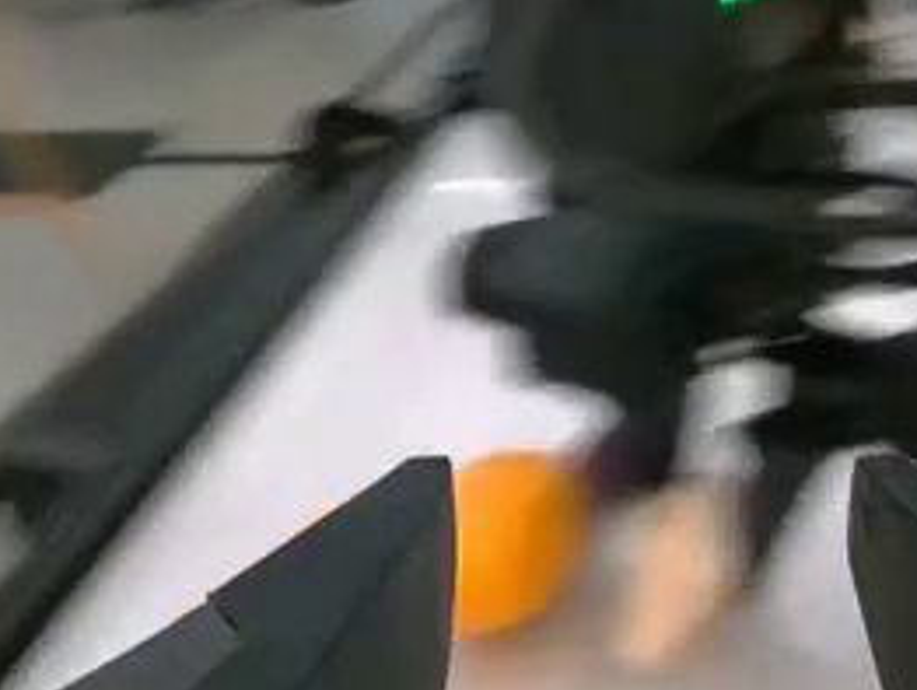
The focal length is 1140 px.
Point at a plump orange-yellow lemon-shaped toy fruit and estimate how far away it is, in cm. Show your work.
Location: (519, 492)
Edge pixels: (521, 453), (521, 625)
Apparent size = 625 - 453 = 172 px
True size ≈ 5.5 cm
Distance from the camera = focal length × true size / apparent size = 1140 × 5.5 / 172 = 36.5 cm
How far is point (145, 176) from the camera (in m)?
2.978
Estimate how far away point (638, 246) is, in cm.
26.9
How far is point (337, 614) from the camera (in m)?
0.074
